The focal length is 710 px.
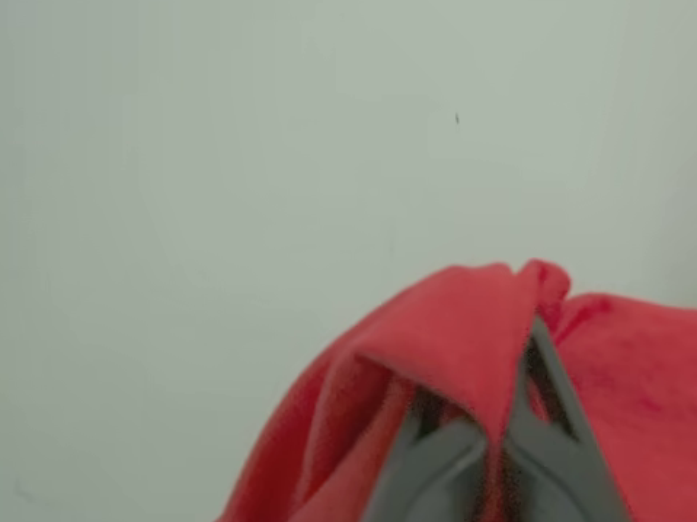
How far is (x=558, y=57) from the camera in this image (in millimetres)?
711

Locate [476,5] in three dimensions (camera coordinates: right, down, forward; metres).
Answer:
(0.118, -0.237, 0.649)

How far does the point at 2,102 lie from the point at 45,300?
0.139 m

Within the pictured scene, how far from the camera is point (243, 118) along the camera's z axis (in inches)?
22.81

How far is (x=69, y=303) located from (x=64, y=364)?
0.047 meters

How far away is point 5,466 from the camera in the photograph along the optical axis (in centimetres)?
56.2

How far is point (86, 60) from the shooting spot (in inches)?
20.41

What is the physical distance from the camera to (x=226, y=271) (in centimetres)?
60.5

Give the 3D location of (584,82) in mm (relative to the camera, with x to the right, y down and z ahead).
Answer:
(253, -194, 737)

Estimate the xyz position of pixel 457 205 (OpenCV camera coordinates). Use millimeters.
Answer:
(109, -55, 699)

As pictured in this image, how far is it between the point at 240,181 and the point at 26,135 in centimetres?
15.0

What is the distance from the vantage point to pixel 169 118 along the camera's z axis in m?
0.554

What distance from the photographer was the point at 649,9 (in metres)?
0.754

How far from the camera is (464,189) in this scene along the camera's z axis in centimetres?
69.8

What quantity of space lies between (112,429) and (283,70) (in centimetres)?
31.5

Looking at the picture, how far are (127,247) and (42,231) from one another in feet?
0.187

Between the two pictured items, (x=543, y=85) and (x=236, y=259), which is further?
(x=543, y=85)

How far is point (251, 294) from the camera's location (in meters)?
0.619

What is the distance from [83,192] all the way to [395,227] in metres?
0.264
